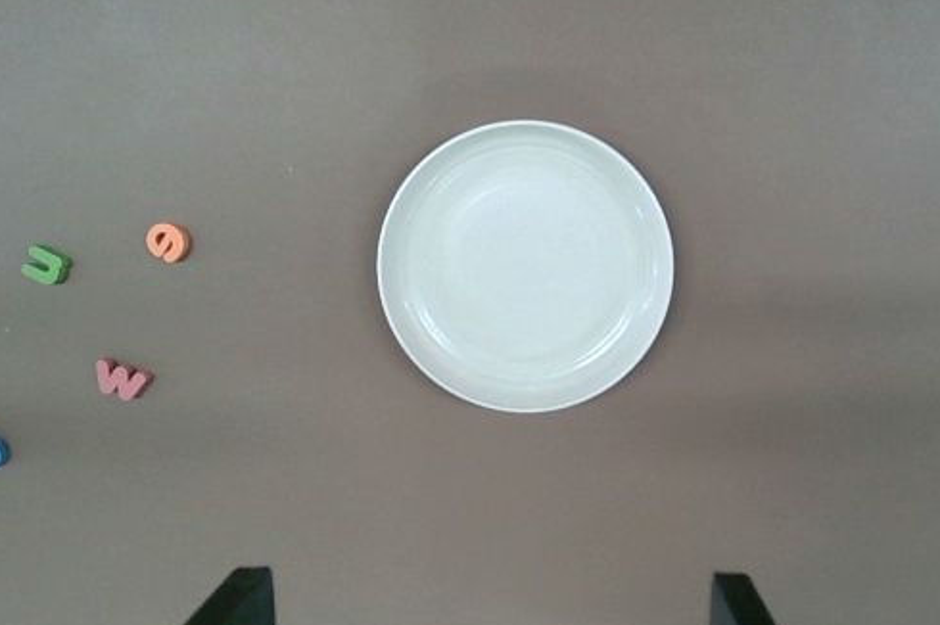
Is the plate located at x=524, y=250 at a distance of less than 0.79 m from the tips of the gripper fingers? Yes.
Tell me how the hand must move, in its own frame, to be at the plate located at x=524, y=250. Left by 0.002 m, then up by 0.066 m, then forward by 0.361 m.
